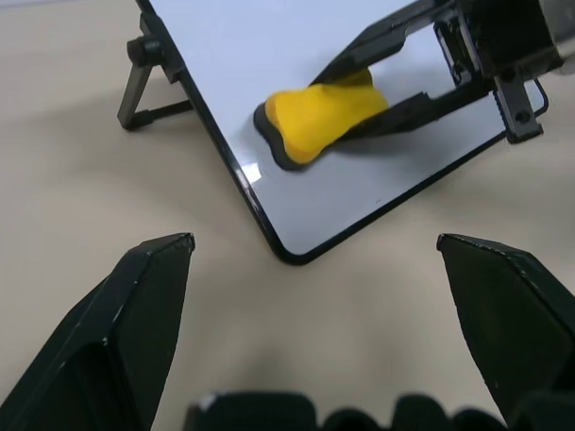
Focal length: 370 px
the spot at pixel (535,62) camera depth: 159mm
foreground pick, the spot at pixel (1,14) vs the spot at pixel (168,267): the spot at pixel (168,267)
the spot at pixel (188,222) to the spot at pixel (518,286) straight line: 160mm
less depth (the spot at pixel (176,252) vs the spot at pixel (518,286)): the spot at pixel (518,286)
the spot at pixel (188,222) camera depth: 198mm
the spot at pixel (474,264) camera range: 88mm
the spot at pixel (176,252) → the spot at pixel (168,267) length: 8mm
